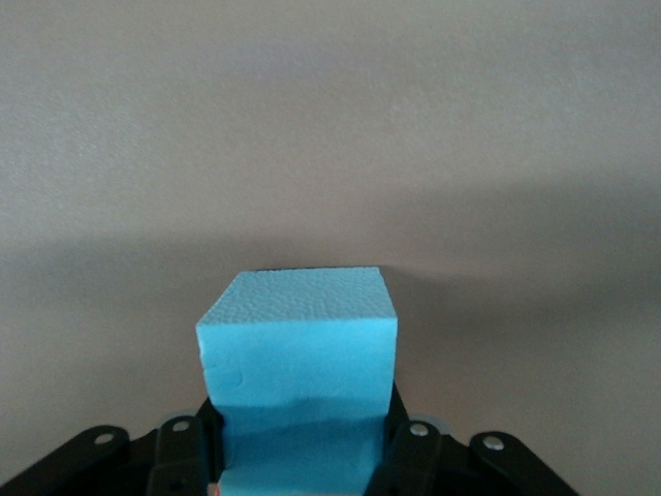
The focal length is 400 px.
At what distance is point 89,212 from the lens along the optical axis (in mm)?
167

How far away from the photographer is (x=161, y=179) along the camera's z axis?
166 mm

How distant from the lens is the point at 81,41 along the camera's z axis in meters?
0.155

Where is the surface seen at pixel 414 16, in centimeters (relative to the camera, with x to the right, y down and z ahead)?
(3.2, -9.3, 15.7)

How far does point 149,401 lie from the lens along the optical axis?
0.184 meters

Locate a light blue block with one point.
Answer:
(300, 341)

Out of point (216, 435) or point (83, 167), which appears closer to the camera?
point (216, 435)

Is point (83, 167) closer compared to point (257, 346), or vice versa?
point (257, 346)

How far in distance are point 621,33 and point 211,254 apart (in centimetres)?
19.1

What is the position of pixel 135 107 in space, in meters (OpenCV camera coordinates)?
(-0.080, -0.058, 0.160)

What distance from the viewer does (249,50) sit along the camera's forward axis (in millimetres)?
157

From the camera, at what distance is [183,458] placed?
98 millimetres

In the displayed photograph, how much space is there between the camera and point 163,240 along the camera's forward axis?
0.559ft

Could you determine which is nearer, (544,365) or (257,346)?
(257,346)

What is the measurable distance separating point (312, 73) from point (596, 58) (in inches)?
4.57

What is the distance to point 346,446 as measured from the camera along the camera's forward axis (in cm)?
13.0

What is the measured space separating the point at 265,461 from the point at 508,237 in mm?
132

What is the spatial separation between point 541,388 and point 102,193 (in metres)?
0.216
